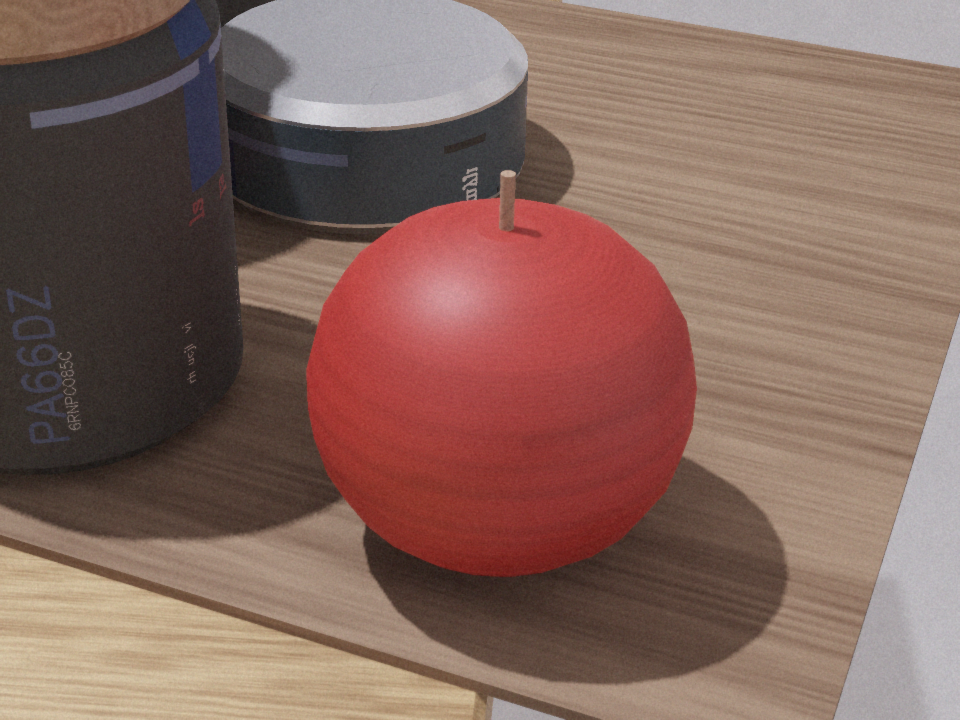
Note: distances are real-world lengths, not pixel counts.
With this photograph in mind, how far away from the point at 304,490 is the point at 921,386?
0.136 meters

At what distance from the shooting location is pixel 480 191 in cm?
40.6

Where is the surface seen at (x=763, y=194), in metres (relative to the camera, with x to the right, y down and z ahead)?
(0.075, -0.044, 0.426)

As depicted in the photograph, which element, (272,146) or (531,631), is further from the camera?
(272,146)

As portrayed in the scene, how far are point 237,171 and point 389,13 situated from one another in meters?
0.066

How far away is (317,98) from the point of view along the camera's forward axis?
386 mm

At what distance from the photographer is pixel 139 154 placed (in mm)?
286

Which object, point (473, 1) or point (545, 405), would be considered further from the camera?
point (473, 1)

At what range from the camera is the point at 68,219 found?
0.933 feet

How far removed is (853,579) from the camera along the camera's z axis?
0.297 m

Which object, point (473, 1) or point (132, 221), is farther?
point (473, 1)

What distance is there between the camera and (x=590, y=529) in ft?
0.889

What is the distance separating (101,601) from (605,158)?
20.7 cm

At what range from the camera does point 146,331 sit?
30.5cm

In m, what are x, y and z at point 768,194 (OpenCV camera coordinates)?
(0.076, -0.044, 0.426)

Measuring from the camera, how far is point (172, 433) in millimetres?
320

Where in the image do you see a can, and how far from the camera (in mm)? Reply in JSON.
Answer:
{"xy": [370, 109], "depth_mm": 384}

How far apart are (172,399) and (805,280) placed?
0.519 feet
